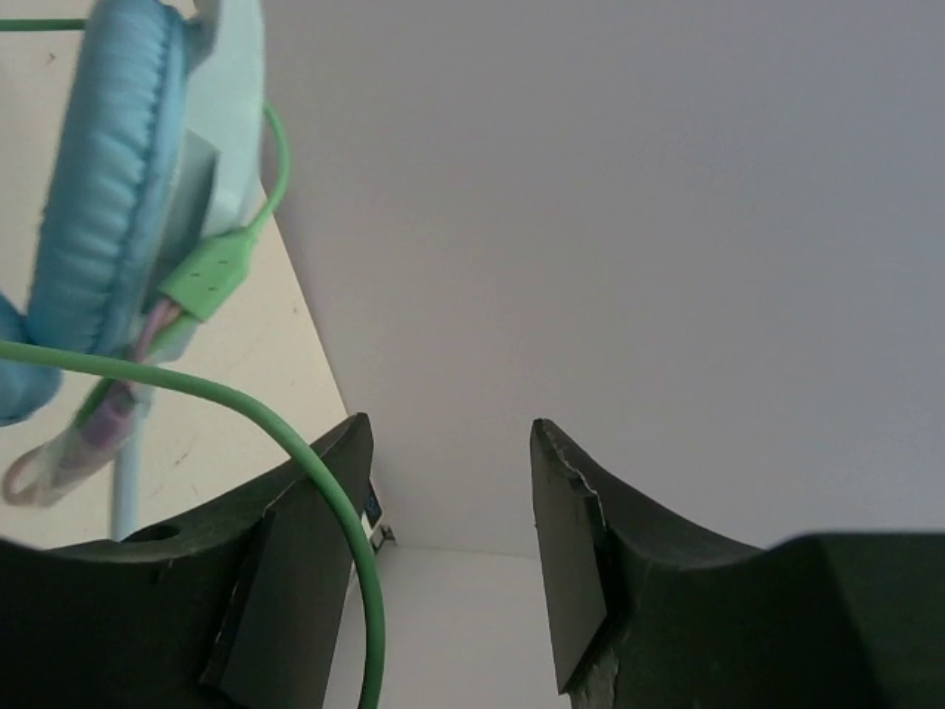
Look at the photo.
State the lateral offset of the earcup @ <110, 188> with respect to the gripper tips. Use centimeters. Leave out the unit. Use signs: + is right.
-9.0
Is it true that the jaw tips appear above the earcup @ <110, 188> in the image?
no
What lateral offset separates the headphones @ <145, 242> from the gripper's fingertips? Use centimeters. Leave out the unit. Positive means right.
-8.4
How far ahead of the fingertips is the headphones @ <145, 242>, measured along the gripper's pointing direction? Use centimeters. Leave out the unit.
4.4
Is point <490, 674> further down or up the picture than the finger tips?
down
